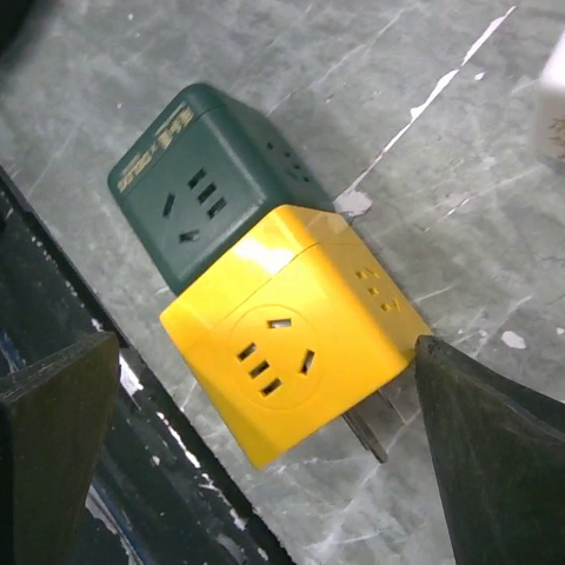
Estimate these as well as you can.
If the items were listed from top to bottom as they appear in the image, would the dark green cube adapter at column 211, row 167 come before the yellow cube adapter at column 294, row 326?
Yes.
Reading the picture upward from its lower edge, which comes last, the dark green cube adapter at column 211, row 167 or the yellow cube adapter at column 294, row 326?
The dark green cube adapter.
